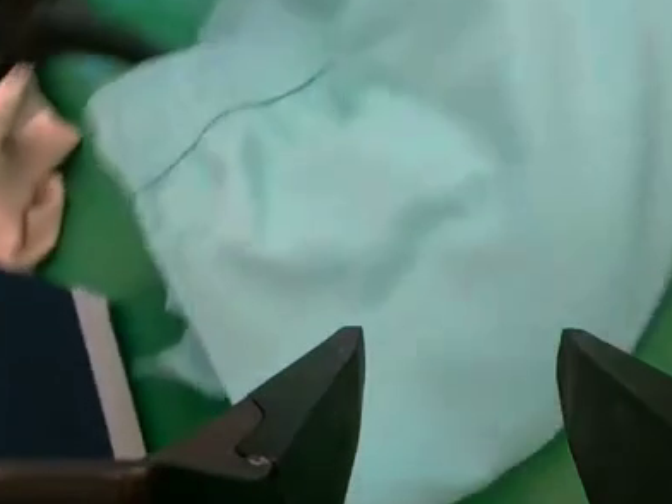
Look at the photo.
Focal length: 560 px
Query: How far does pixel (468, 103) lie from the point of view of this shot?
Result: About 19.5cm from the camera.
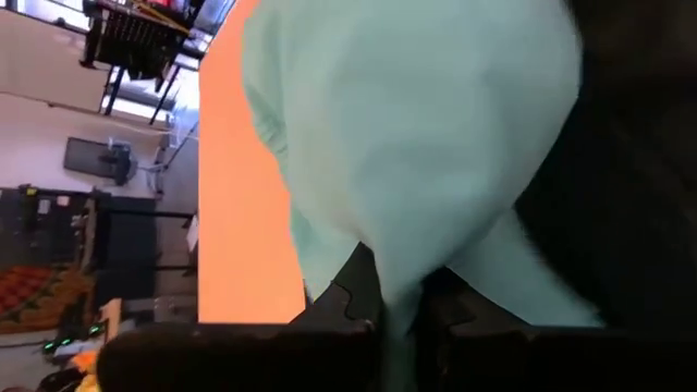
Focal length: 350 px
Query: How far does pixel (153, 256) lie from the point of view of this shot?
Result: About 291.7cm from the camera.
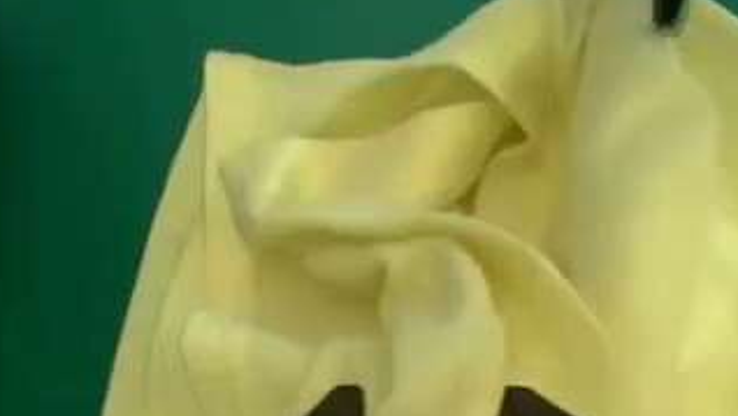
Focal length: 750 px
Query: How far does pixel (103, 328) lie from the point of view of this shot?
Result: About 23.2cm from the camera.
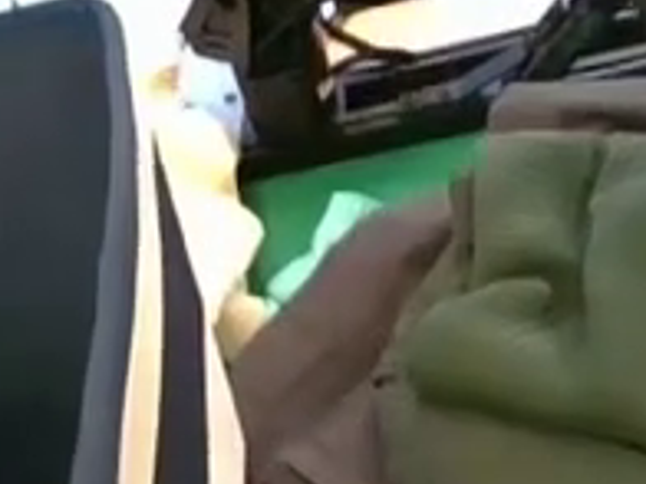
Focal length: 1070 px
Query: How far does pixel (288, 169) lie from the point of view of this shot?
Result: About 67.5cm from the camera.
